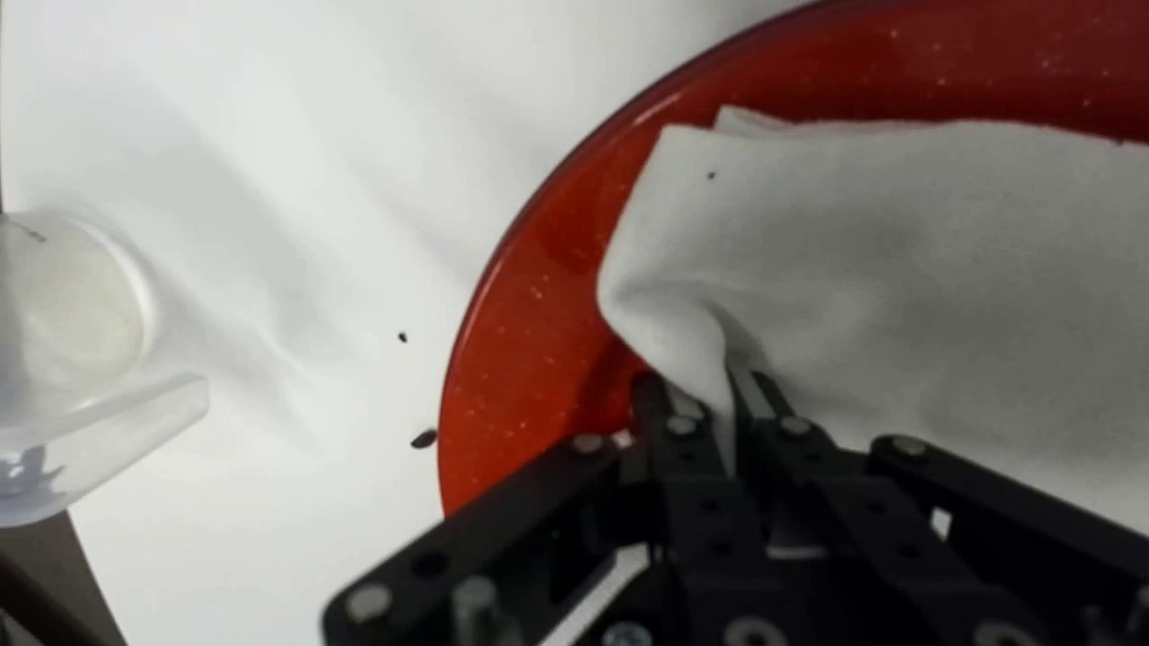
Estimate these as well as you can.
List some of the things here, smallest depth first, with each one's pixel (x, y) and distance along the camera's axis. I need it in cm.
- red plate: [535, 363]; 16.8 cm
- clear plastic cup: [94, 376]; 26.6 cm

